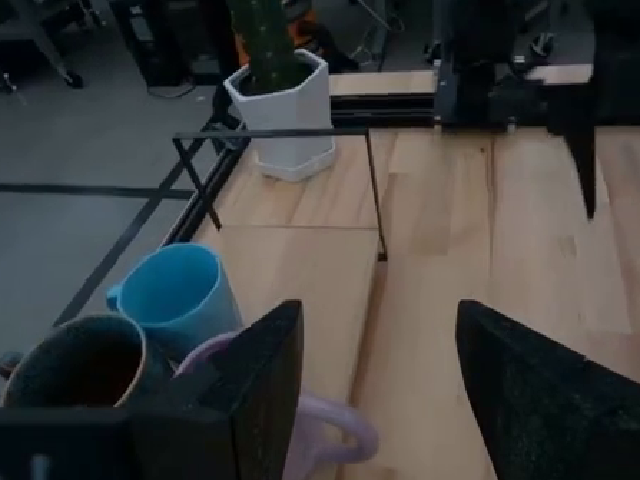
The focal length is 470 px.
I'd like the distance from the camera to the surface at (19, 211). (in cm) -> 245.1
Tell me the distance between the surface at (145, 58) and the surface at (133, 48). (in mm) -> 90
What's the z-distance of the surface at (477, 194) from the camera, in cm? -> 60.1
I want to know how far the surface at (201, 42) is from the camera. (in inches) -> 121.4
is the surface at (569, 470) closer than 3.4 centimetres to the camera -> no
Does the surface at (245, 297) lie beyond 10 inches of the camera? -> yes
